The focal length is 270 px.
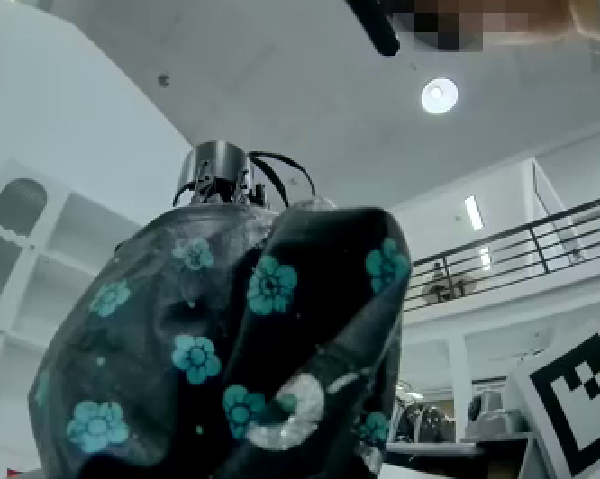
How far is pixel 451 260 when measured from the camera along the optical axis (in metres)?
4.441

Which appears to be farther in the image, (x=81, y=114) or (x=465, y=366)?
(x=465, y=366)

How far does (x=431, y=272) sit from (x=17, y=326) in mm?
4983

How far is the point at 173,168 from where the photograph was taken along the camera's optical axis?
184.5 cm

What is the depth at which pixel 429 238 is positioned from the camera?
4751 millimetres

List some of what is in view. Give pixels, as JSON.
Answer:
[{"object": "folded umbrella", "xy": [240, 386]}]

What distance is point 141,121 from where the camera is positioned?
1822 millimetres

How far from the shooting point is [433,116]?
13.584 ft

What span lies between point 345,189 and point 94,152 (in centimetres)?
438.1

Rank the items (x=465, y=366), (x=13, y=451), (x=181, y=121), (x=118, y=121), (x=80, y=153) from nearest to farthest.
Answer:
(x=13, y=451) → (x=80, y=153) → (x=118, y=121) → (x=465, y=366) → (x=181, y=121)

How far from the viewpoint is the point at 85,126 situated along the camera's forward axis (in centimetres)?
138.2

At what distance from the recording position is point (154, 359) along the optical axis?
5.5 centimetres

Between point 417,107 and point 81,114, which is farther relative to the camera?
point 417,107

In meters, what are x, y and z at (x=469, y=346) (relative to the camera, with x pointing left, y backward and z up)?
(-2.328, -3.383, -1.260)

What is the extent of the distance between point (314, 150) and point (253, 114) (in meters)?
1.121

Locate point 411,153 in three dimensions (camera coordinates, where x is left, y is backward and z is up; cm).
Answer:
(-183.2, -467.1, 142.3)

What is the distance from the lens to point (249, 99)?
12.980 feet

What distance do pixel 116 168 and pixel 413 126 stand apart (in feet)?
13.722
